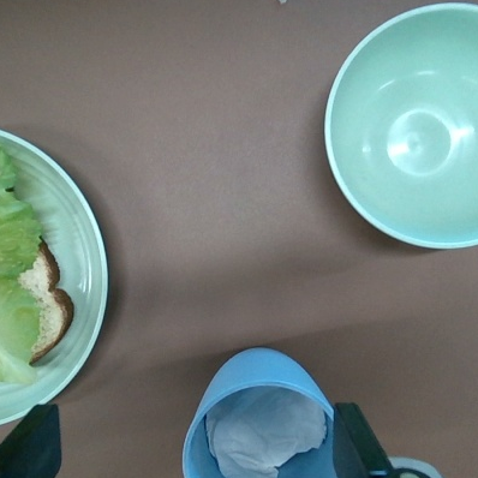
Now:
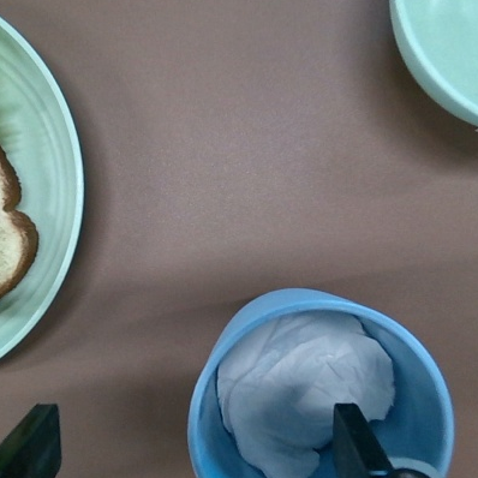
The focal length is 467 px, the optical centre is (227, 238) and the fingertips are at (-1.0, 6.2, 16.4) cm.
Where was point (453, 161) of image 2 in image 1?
[382, 244]
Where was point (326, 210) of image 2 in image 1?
[286, 284]
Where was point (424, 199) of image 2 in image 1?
[359, 274]
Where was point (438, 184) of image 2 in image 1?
[369, 263]
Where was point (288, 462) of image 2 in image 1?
[255, 477]
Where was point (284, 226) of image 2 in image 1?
[255, 296]
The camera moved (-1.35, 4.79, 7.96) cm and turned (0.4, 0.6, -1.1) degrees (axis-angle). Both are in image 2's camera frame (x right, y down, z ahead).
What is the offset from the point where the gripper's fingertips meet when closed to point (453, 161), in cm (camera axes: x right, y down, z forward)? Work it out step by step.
Match in image 1: (382, 244)
Lens distortion: small
Without the rotation = (382, 244) rotated by (-0.4, -0.6, 1.1) degrees = (376, 250)
Shift in y = 250 - 161 = 89 px
Pixels from centre = 250 - 238 = 12 px
Depth = (focal length · move down - pixels from centre · move ahead) / shift = (467 · 4.79 - 12 · 7.96) / 89 = (2236.93 - 95.52) / 89 = 2141.41 / 89 = 24.1 cm
Right of the camera = (x - centre x) · depth / focal length = (453 - 227) · 24.1 / 467 = 11.7 cm
Down from the camera = (y - centre y) · depth / focal length = (161 - 238) · 24.1 / 467 = -4.0 cm
From the fingertips = (right, down, depth) - fingertips = (11.7, -4.0, 24.1) - (-1.0, 6.2, 16.4) = (12.7, -10.2, 7.7) cm
Would the fingertips close on that exact spot? no
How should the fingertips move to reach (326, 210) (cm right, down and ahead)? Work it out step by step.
Match in image 1: (286, 284)
Lens distortion: small
Without the rotation = (286, 284) rotated by (-0.4, -0.6, 1.1) degrees = (280, 288)
Shift in y = 288 - 210 = 78 px
Pixels from centre = 288 - 238 = 50 px
Depth = (focal length · move down - pixels from centre · move ahead) / shift = (467 · 4.79 - 50 · 7.96) / 78 = (2236.93 - 398) / 78 = 1838.93 / 78 = 23.6 cm
Right of the camera = (x - centre x) · depth / focal length = (326 - 227) · 23.6 / 467 = 5.0 cm
Down from the camera = (y - centre y) · depth / focal length = (210 - 238) · 23.6 / 467 = -1.4 cm
From the fingertips = (right, down, depth) - fingertips = (5.0, -1.4, 23.6) - (-1.0, 6.2, 16.4) = (6.0, -7.6, 7.2) cm
Would the fingertips close on that exact spot? no
